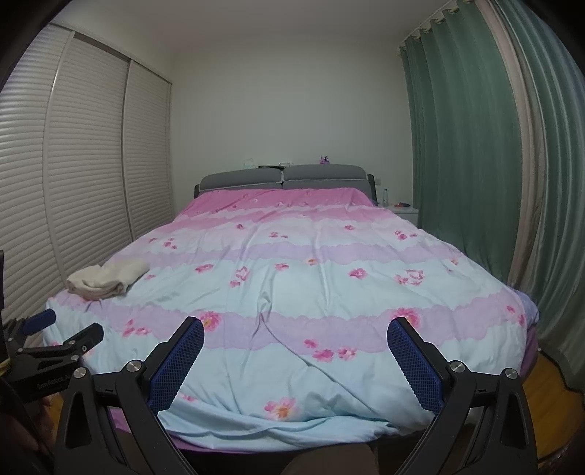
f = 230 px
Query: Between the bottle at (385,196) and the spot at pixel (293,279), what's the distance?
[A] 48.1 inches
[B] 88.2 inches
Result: [B]
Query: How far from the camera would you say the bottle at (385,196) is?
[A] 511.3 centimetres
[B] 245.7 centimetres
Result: [B]
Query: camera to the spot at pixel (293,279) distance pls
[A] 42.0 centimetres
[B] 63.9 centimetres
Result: [B]
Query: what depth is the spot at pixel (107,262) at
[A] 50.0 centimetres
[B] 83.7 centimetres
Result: [B]
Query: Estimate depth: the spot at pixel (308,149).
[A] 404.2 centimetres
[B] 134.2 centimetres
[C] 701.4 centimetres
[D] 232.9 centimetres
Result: [D]
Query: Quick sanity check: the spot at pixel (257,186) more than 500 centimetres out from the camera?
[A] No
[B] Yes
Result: [A]
